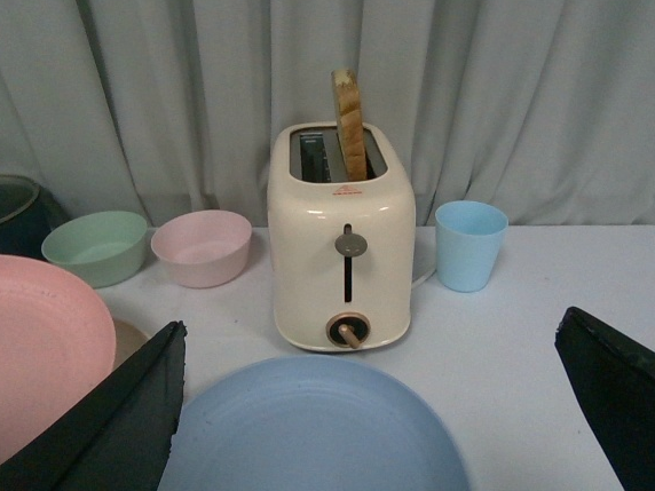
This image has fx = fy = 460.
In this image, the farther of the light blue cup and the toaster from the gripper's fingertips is the light blue cup.
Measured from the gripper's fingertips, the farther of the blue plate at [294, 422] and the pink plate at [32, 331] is the pink plate.
